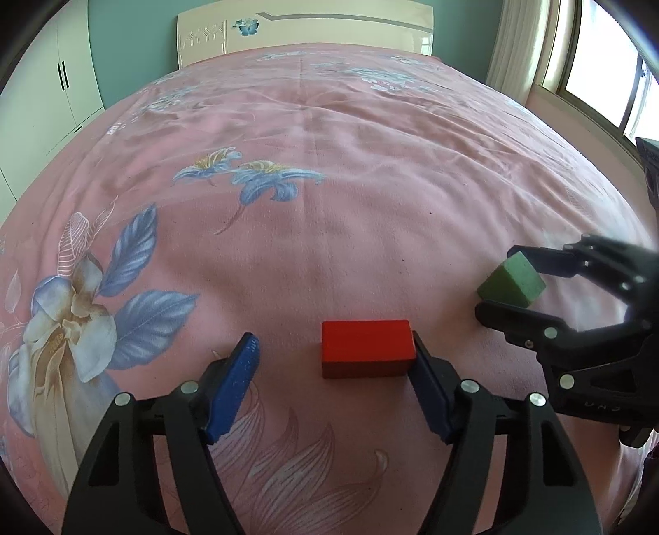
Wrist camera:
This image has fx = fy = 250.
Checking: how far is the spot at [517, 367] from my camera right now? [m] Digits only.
0.107

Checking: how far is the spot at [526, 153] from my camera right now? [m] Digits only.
0.273

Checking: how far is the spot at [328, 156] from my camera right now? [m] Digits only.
0.203

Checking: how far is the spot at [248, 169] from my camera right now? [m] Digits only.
0.183

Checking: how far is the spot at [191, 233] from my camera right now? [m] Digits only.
0.145

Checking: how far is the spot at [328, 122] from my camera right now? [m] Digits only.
0.258

